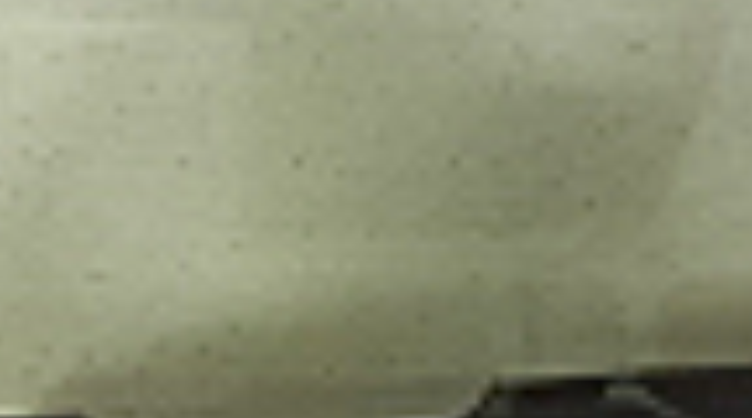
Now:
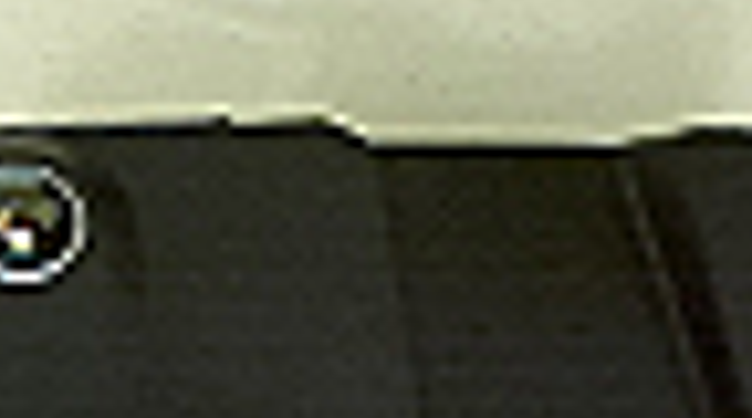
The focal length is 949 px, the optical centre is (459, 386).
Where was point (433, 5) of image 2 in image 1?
[613, 71]
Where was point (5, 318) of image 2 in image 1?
out of view
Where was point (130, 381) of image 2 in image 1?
out of view
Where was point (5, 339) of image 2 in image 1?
out of view
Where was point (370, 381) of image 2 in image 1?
out of view
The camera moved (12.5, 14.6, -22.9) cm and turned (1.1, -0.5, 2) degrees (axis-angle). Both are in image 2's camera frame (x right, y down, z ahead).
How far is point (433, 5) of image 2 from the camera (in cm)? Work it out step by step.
Same point in image 1: (613, 71)
Lens distortion: small
Without the rotation = (613, 71) rotated by (-1.1, 0.5, -2) degrees = (610, 85)
Parallax in x = 610 - 433 = 177 px
Pixels from centre = 610 - 459 = 151 px
Depth = (focal length * move right - pixels from centre * move ahead) / parallax = (949 * 12.5 - 151 * (-22.9)) / 177 = (11862.5 - (-3457.9)) / 177 = 15320.4 / 177 = 86.6 cm
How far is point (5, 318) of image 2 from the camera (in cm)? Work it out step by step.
Same point in image 1: out of view, so can't triangulate
Depth by eye: about 41.7 cm
